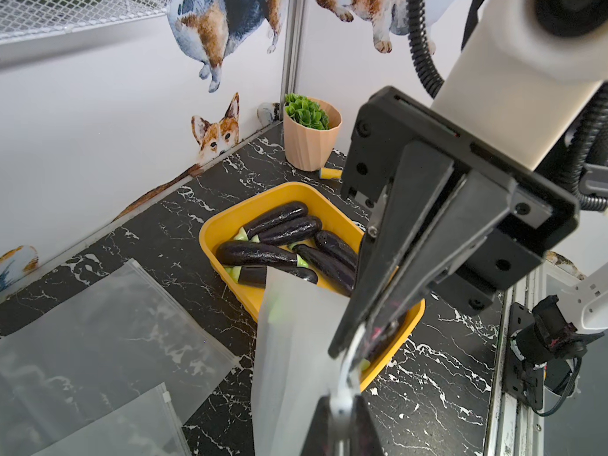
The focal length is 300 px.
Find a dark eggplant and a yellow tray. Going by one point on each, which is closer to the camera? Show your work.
Dark eggplant: pixel (295, 210), depth ≈ 58.8 cm
Yellow tray: pixel (221, 226), depth ≈ 50.7 cm
Depths: 50.7 < 58.8
Closer to the camera: yellow tray
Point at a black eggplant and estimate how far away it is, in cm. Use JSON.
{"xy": [236, 252], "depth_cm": 50.2}
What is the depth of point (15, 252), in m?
0.419
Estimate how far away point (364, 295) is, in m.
0.093
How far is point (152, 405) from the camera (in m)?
0.382
